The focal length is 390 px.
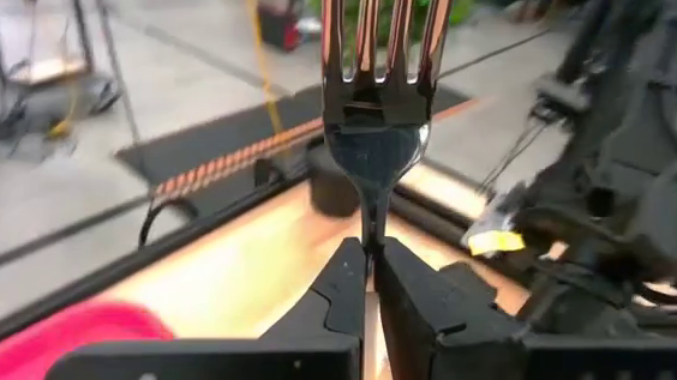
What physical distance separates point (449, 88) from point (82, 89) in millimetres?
3128

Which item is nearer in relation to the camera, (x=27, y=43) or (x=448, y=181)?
(x=448, y=181)

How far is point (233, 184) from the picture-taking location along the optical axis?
207.3 centimetres

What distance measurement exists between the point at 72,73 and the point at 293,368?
3184 mm

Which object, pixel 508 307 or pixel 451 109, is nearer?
pixel 508 307

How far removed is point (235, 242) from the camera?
0.550m

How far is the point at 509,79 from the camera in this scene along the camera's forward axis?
4.354m

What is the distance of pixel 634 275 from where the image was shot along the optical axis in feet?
0.830

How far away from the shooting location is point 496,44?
17.487ft

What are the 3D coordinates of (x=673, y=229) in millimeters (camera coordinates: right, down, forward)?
(197, 23, 226)

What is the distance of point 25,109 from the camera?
7.674 feet

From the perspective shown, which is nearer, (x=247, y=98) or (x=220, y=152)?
(x=220, y=152)

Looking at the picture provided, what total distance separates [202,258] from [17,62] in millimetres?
2924

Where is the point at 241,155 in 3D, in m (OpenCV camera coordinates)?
(-0.578, -0.208, 2.314)

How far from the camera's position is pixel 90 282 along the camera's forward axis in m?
0.439

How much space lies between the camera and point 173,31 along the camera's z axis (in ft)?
13.544

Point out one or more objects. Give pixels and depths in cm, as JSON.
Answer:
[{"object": "fork", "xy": [372, 100], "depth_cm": 10.2}]

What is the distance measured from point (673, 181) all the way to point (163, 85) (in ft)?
10.772
